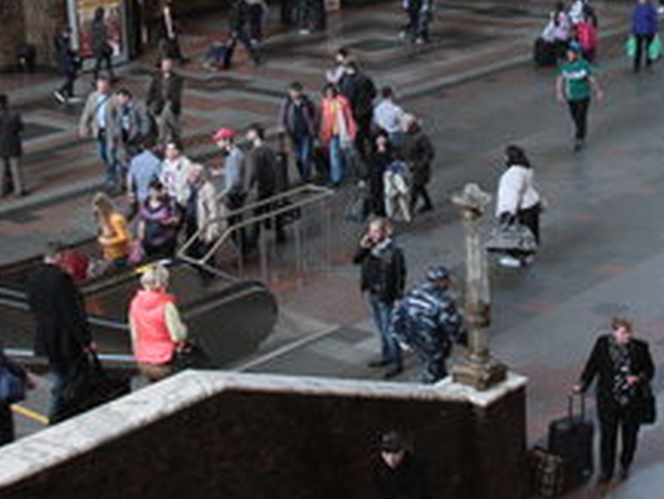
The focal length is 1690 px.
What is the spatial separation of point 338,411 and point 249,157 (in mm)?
7095

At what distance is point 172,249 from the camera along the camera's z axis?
1610 centimetres

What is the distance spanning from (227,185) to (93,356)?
6.76 metres

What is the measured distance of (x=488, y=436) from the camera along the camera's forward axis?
1156 cm

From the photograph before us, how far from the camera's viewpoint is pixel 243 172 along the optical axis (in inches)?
683

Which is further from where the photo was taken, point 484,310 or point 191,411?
point 484,310

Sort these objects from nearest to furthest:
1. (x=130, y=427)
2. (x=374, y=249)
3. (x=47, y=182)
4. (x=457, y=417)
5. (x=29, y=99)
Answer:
(x=130, y=427), (x=457, y=417), (x=374, y=249), (x=47, y=182), (x=29, y=99)

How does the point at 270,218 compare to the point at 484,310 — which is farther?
the point at 270,218

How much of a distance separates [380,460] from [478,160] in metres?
10.9

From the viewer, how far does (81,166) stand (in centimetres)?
2205

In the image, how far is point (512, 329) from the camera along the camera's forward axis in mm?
14971

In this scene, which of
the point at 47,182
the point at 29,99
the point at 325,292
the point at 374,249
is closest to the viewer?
the point at 374,249

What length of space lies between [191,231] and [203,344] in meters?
3.02

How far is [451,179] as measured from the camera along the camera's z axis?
801 inches

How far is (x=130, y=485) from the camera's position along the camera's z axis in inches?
346

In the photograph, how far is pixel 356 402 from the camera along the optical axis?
10749 millimetres

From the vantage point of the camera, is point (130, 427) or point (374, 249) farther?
point (374, 249)

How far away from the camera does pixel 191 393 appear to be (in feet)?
30.3

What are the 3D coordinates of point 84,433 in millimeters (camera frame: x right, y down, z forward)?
(-1231, 909, 8517)

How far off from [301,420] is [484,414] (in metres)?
1.72

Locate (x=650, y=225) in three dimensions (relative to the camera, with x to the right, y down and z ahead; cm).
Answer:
(338, -26, 1781)

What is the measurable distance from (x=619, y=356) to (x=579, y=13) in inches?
533

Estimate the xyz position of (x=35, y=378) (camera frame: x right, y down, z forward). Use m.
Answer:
(-2.08, 0.90, 12.02)
